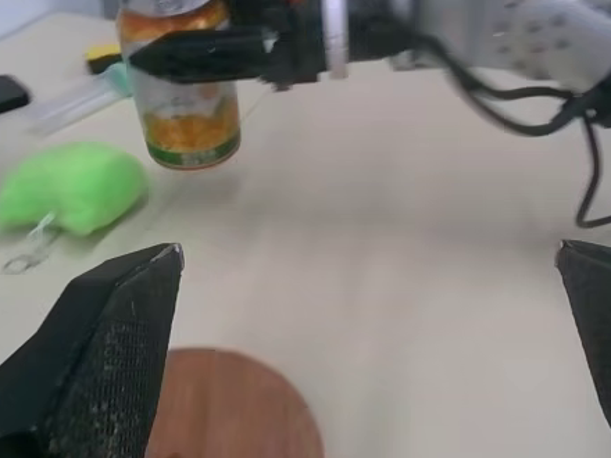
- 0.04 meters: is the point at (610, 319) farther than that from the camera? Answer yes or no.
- yes
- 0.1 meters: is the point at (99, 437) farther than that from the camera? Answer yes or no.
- no
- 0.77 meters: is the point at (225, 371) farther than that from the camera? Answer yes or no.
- no
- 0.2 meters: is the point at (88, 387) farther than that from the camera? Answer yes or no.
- no
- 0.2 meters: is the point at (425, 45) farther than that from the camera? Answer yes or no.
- yes
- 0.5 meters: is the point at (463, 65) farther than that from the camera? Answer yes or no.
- no
